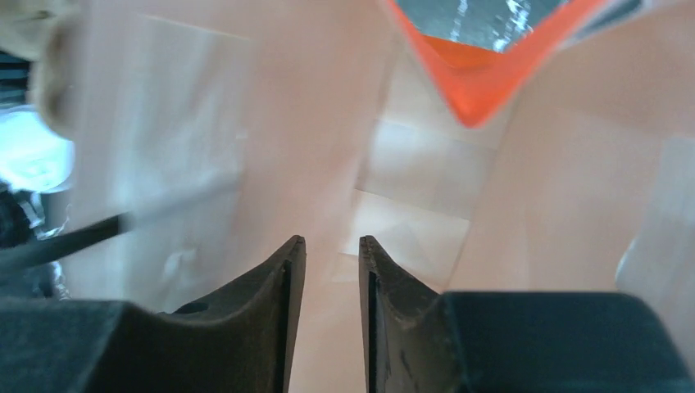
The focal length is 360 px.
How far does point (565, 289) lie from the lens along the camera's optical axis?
322 mm

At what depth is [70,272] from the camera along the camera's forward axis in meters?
0.42

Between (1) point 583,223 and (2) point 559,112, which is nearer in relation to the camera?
(2) point 559,112

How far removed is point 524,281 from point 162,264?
1.203ft

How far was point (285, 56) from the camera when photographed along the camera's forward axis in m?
0.30

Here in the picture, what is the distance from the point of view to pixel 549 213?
305mm

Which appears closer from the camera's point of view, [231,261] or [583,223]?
[583,223]

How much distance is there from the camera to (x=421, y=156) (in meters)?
0.31

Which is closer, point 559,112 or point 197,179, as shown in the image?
point 559,112

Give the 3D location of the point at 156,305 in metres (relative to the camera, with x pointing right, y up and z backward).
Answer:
(-0.213, -0.118, -0.393)

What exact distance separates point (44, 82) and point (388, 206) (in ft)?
0.92

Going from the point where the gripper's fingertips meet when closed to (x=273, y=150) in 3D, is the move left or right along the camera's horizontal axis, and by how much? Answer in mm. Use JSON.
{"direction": "left", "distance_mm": 62}

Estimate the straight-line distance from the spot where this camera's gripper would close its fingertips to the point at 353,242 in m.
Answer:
0.20

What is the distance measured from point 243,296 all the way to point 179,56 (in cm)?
30.0

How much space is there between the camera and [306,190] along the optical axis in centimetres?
33.9

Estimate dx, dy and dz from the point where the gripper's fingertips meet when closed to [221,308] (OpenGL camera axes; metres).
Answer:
(-0.018, -0.004, 0.077)

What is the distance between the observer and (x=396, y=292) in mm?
84

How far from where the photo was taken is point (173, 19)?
1.003ft

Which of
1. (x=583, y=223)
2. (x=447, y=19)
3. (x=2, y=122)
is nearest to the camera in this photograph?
(x=447, y=19)

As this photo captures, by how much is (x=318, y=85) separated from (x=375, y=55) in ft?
0.18

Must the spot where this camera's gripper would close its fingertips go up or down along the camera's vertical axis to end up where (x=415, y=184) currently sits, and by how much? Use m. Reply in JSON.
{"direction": "up", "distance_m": 0.032}

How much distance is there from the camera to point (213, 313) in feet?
0.22

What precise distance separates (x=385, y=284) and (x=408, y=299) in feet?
0.04

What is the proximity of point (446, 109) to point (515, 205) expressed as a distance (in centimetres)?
10.4

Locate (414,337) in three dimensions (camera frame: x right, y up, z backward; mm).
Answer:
(8, -18, -45)

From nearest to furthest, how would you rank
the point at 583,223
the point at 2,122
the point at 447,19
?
the point at 447,19
the point at 583,223
the point at 2,122

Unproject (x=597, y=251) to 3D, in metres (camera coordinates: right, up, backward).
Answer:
(0.219, -0.045, -0.308)
